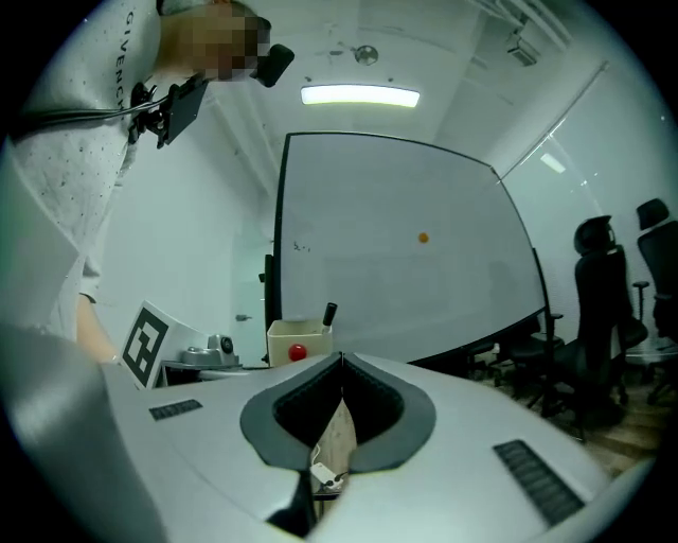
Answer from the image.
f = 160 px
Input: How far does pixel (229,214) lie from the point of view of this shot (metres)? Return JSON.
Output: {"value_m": 1.915}
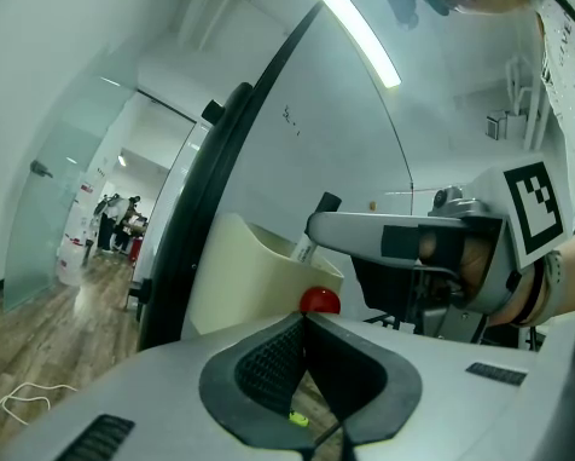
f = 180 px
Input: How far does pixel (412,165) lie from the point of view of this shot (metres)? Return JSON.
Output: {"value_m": 2.492}
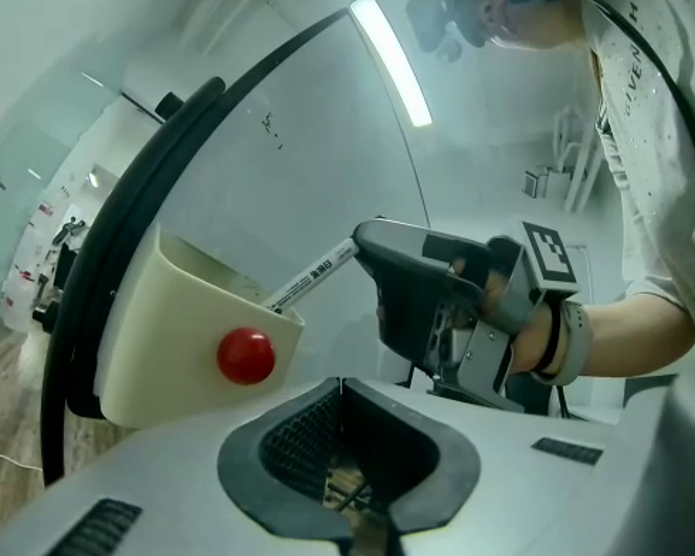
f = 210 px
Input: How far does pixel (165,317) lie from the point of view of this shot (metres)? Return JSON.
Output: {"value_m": 0.078}
